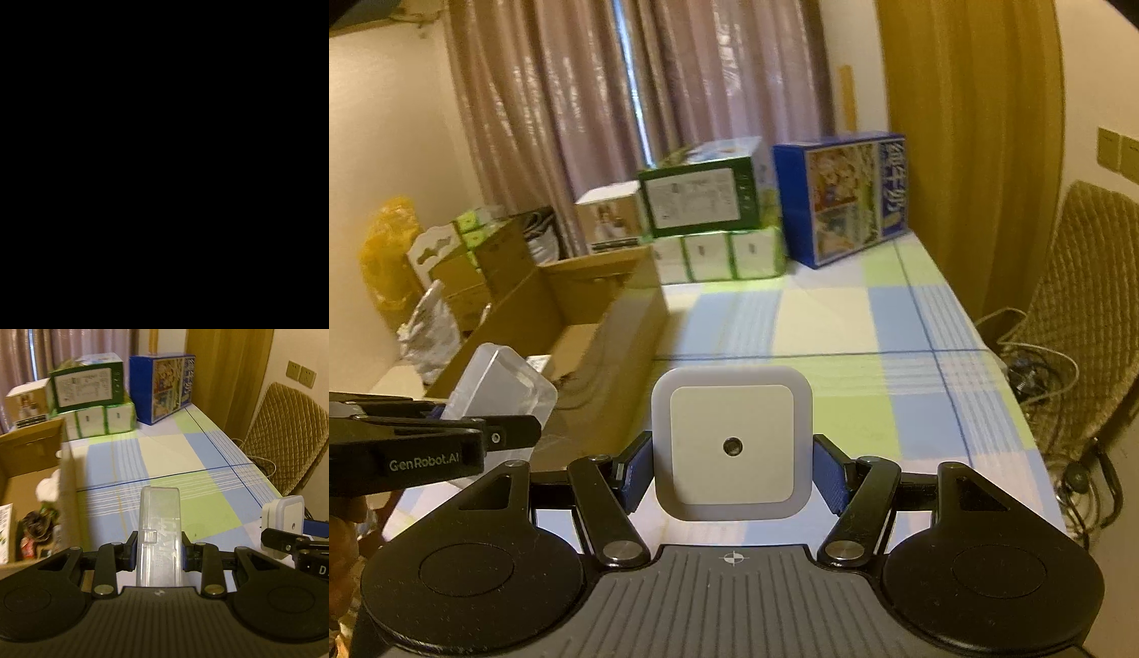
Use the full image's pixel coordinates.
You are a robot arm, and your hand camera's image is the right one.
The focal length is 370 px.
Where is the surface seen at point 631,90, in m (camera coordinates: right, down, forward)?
(-0.433, -1.119, 1.307)

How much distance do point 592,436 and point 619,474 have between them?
273 mm

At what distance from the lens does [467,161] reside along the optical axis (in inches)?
60.45

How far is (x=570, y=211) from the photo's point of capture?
65.34 inches

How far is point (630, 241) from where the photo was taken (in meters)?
0.711

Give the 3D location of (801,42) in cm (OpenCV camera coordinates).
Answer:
(27.7, -123.6, 113.0)

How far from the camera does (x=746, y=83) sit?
1271 mm

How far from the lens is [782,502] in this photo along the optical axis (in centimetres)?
12.8

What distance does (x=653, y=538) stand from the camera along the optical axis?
0.321 meters

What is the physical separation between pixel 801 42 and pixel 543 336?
1455 millimetres

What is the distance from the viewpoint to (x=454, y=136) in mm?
1427

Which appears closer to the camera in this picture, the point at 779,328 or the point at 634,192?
the point at 779,328

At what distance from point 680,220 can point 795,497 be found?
59.7 cm

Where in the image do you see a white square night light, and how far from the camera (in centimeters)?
(730, 443), 13.2 centimeters

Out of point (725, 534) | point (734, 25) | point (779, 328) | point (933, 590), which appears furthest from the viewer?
point (734, 25)

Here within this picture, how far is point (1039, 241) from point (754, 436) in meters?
1.089

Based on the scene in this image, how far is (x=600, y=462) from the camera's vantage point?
9.9cm

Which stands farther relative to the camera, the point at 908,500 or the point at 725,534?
the point at 725,534
